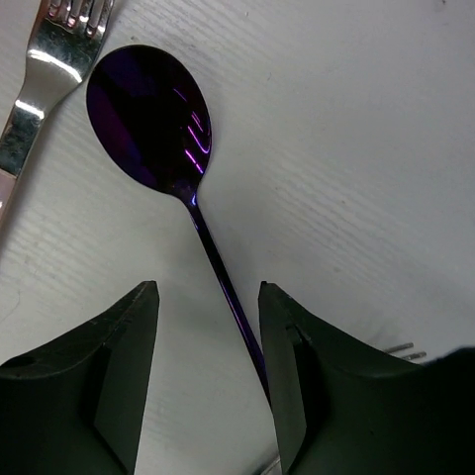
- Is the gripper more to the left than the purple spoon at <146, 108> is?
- No.
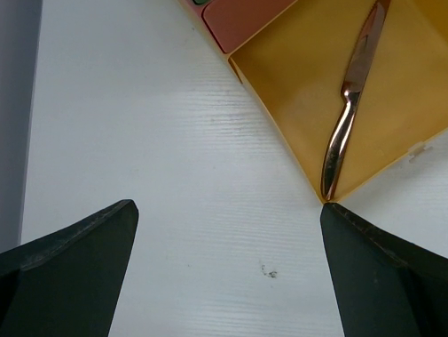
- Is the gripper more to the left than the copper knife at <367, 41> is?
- Yes.
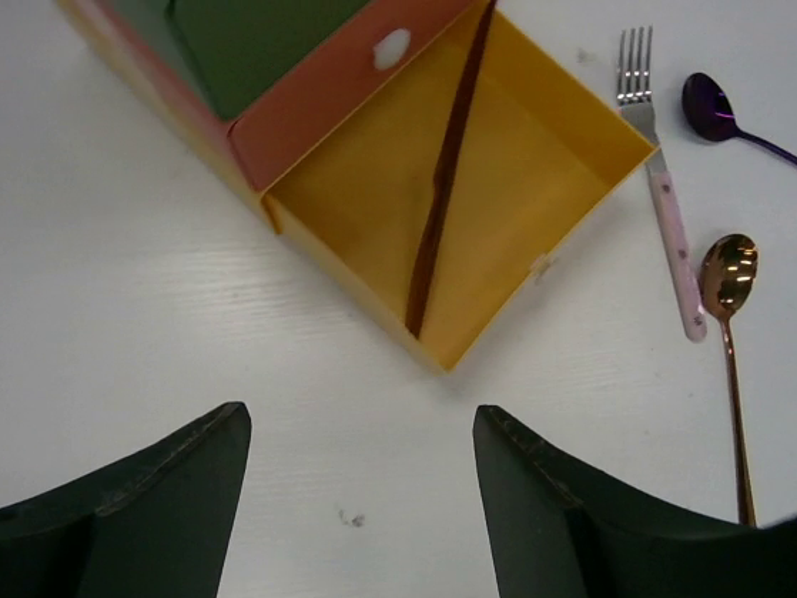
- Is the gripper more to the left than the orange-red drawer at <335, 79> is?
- No.
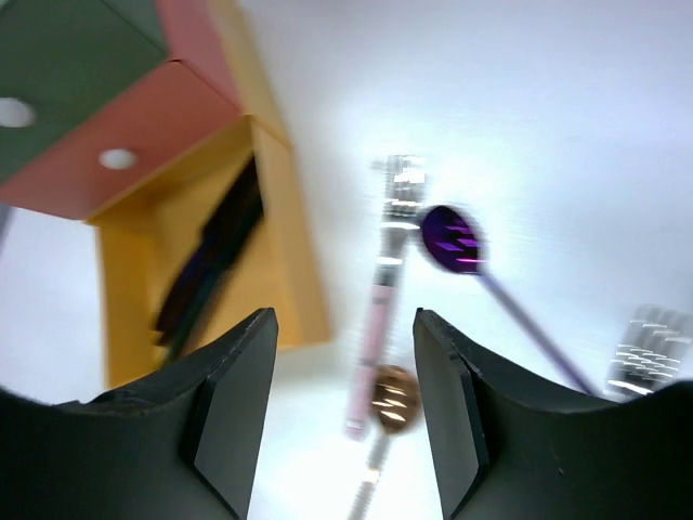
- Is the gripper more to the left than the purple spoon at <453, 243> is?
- Yes.
